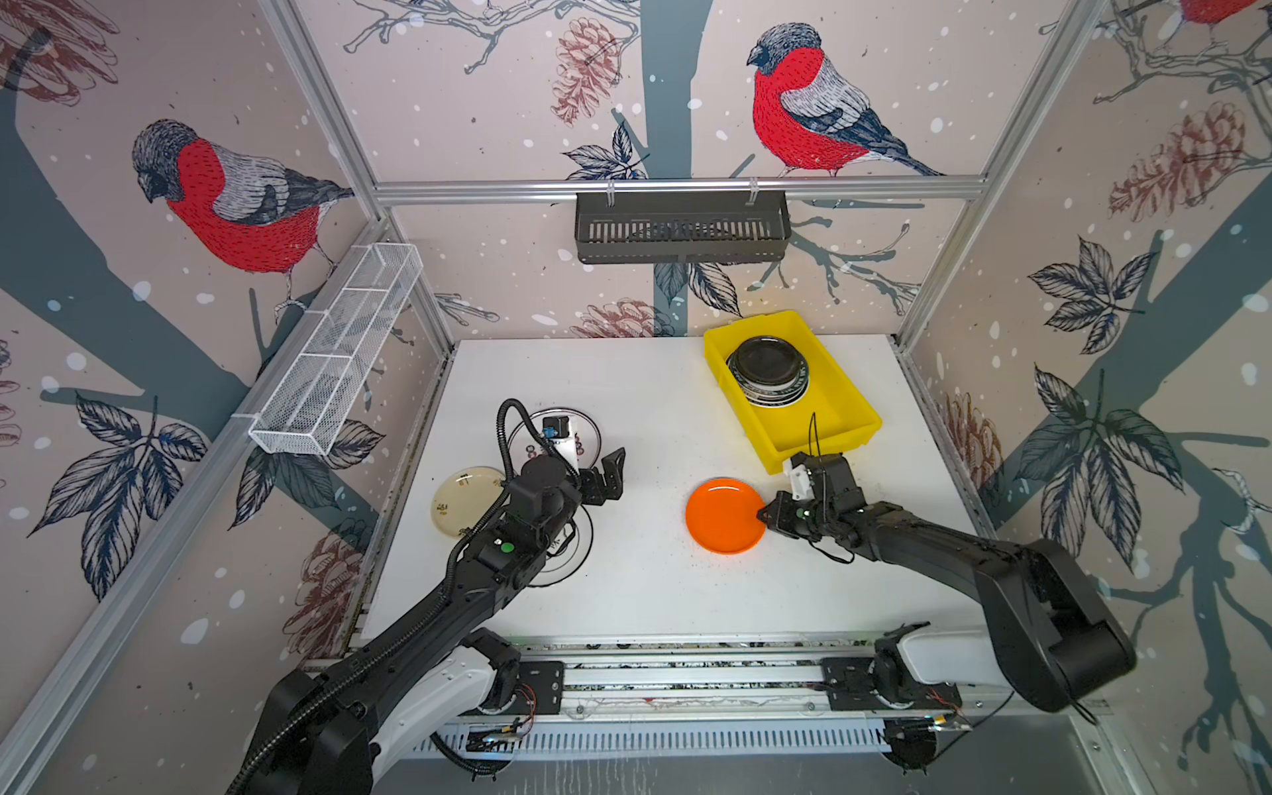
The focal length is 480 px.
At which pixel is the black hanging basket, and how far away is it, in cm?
(615, 226), 97.2 cm
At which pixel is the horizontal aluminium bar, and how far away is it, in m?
(977, 190), 0.961 m
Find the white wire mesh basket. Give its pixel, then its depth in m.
(316, 389), 0.743 m
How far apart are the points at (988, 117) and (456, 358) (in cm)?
124.7
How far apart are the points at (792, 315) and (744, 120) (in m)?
0.467
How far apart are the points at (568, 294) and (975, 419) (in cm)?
95.3
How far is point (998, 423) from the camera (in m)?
0.947
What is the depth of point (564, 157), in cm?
94.4
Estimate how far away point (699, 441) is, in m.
1.052
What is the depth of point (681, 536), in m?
0.912
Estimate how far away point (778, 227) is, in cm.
95.2
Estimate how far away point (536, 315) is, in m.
1.242
